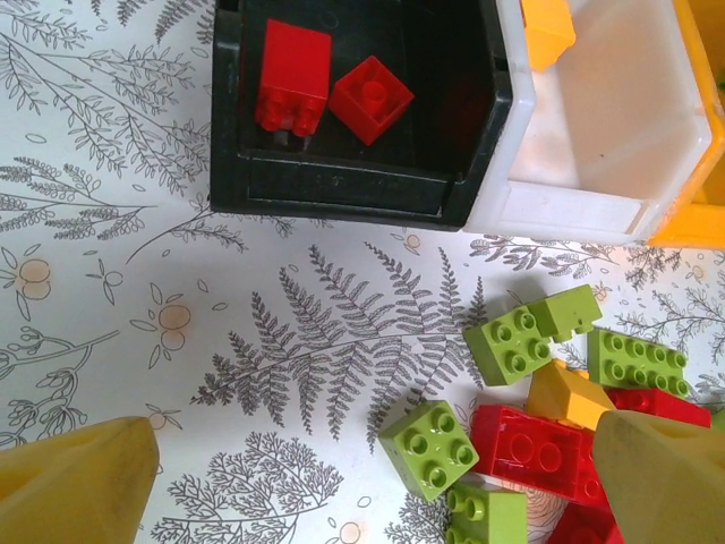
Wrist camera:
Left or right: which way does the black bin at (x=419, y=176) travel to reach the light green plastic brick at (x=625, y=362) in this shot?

Right

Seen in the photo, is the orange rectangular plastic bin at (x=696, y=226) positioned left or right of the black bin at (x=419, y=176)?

Right

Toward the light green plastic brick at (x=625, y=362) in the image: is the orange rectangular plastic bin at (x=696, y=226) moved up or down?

Down

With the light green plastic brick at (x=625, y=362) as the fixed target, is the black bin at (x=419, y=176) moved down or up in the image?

Down

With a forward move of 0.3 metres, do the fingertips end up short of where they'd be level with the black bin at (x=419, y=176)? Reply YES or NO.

NO

